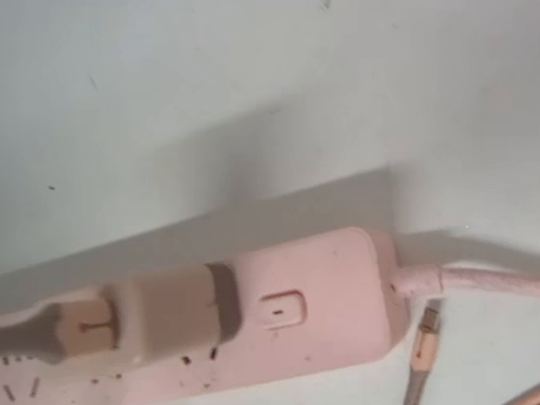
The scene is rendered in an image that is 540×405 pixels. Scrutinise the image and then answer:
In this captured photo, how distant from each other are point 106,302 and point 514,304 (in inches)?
5.16

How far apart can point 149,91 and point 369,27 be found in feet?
0.353

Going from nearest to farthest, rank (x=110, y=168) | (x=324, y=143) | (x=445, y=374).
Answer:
1. (x=445, y=374)
2. (x=324, y=143)
3. (x=110, y=168)

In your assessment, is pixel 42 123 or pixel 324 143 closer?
pixel 324 143

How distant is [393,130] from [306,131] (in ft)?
0.126

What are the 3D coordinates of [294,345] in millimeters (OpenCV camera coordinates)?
(10, 46, 198)

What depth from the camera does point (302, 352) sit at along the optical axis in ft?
0.642

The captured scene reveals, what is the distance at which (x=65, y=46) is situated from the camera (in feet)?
0.978

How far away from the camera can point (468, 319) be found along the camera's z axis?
0.192 meters

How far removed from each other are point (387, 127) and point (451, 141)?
0.027m

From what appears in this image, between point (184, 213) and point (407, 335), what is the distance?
111 millimetres

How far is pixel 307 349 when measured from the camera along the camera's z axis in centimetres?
19.5

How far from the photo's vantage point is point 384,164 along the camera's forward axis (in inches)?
8.30

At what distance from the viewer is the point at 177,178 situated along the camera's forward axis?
26.2 centimetres

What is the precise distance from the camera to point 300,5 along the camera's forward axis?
233 mm

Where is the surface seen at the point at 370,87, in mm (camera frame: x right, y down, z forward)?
(41, -43, 215)

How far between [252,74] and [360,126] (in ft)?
0.181

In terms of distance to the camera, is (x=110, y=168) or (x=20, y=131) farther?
(x=20, y=131)

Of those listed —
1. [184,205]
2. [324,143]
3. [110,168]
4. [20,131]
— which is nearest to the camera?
[324,143]

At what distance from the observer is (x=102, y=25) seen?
28.7cm

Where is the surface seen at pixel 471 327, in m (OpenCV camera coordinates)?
(0.074, 0.044, 0.191)

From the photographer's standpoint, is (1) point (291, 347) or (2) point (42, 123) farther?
(2) point (42, 123)

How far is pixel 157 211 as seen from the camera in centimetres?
26.7
